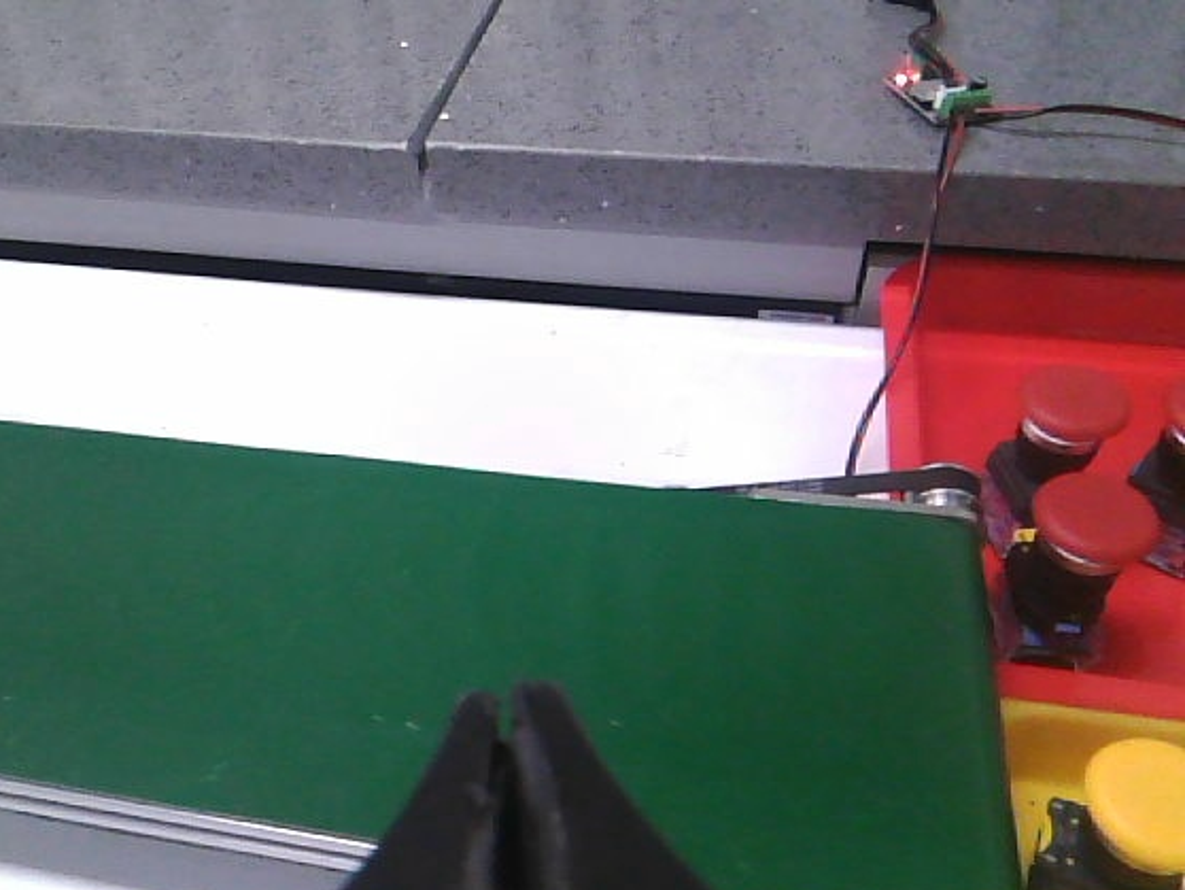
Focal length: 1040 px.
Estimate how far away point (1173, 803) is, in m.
0.278
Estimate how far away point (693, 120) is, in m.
0.509
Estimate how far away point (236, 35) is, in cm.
61.5
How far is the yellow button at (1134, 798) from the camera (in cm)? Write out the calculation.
Actual span: about 3.5 cm
Opposite edges: (1134, 738), (1134, 867)
Span in pixels = 867 - 738 = 129 px
Distance from the camera = focal length * actual span / span in pixels = 1040 * 3.5 / 129 = 28.2 cm
